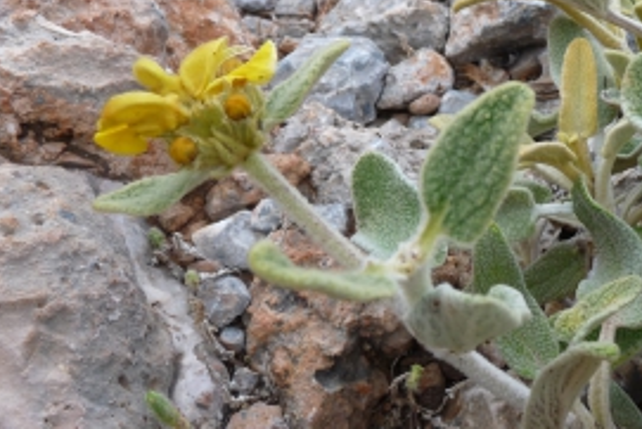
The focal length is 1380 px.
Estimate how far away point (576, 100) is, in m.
0.520
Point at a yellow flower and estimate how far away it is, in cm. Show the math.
Pixel: (178, 93)
Edge pixels: (95, 138), (273, 46)
Size in the image = √((273 − 95)² + (138 − 46)²) = 200 px
Physical size ≈ 5.5 cm
Depth = focal length × physical size ÷ size in the image = 1380 × 5.5 ÷ 200 = 38.0 cm
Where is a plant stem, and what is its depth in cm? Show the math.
Pixel: (302, 212)
Edge pixels: (247, 157), (361, 266)
Size in the image = √((361 − 247)² + (266 − 157)²) = 158 px
Physical size ≈ 4.4 cm
Depth = focal length × physical size ÷ size in the image = 1380 × 4.4 ÷ 158 = 38.4 cm
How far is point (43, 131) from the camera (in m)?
0.560
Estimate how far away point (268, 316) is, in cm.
50.7
